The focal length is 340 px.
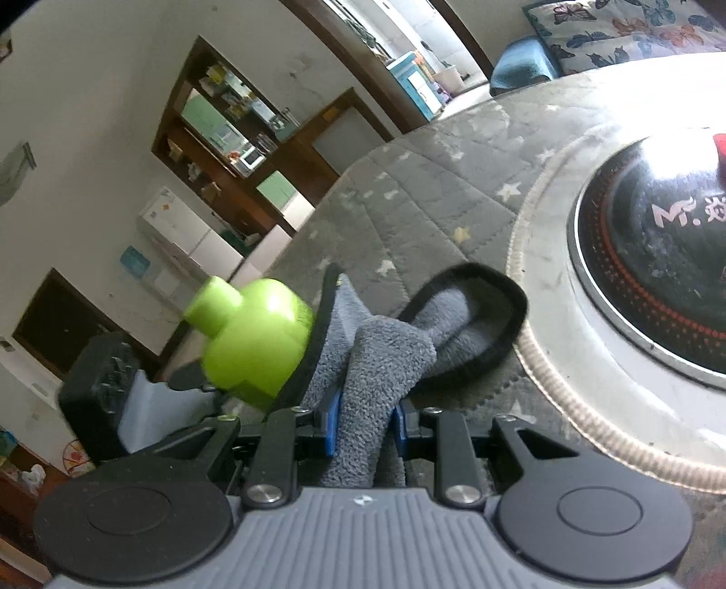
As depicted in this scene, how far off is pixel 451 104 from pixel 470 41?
1.656m

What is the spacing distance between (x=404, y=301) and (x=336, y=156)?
8.313 feet

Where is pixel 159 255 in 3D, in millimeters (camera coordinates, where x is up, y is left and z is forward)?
(723, 2473, 3520)

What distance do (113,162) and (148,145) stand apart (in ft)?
1.636

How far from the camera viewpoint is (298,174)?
247.5 centimetres

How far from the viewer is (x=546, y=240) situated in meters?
0.192

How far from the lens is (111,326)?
3295 millimetres

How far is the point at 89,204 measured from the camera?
2.875 meters

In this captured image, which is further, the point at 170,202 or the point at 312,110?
the point at 170,202

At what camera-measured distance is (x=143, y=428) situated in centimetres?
17.0

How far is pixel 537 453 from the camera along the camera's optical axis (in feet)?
0.239

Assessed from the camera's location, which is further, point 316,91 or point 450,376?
point 316,91

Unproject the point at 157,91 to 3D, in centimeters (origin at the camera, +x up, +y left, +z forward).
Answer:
(231.6, 211.8, 241.9)

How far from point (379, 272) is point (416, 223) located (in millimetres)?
64

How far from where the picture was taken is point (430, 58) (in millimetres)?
3009

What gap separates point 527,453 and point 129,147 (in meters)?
4.714

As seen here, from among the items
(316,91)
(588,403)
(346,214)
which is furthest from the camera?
(316,91)

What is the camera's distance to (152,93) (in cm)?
244.7

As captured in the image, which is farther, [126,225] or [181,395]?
[126,225]

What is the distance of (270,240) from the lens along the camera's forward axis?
3571 millimetres

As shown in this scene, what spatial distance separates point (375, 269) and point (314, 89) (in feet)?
7.843

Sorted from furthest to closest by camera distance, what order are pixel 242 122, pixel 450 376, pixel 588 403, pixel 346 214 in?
1. pixel 242 122
2. pixel 346 214
3. pixel 450 376
4. pixel 588 403

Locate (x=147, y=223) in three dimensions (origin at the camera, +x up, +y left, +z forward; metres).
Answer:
(1.067, 2.494, 3.225)
